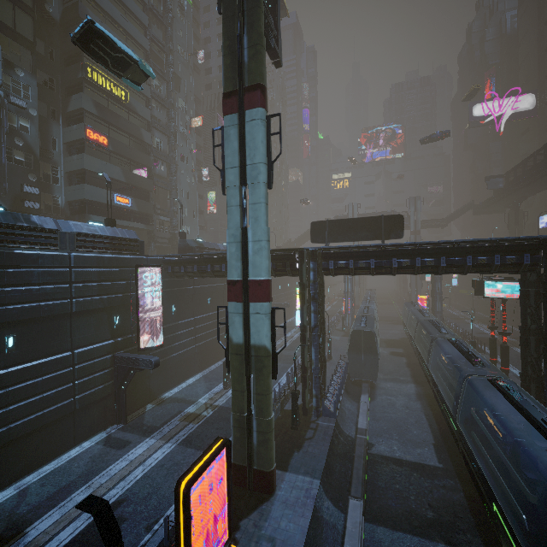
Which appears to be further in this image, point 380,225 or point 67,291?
point 380,225

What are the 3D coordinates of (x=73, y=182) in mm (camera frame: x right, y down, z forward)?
(-20773, -9475, 28469)

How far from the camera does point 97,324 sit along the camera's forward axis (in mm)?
18422

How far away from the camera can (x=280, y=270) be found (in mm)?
20469

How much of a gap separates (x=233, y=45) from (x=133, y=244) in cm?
1513

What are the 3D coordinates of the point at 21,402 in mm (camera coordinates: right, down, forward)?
(-13158, 6724, 14297)

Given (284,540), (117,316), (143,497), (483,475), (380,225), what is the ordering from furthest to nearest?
(380,225), (117,316), (143,497), (483,475), (284,540)

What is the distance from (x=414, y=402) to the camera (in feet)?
77.8

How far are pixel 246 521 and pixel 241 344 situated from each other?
7.31 meters

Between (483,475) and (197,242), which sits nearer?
(483,475)

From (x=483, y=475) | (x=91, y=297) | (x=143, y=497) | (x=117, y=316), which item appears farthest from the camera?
(x=117, y=316)

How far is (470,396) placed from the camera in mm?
14547

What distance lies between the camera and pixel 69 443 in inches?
654

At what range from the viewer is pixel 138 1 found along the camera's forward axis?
34.3 m

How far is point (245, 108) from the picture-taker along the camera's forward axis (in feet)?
42.0

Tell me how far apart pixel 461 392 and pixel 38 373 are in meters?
23.2

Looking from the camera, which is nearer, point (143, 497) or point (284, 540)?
point (284, 540)

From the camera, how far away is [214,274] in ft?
74.1

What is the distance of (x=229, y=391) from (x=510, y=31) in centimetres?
12234

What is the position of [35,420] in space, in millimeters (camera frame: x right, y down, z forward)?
(-12871, 7972, 14789)

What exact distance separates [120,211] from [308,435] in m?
29.8

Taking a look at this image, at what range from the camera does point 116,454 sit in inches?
634

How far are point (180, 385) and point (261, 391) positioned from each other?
1583 cm
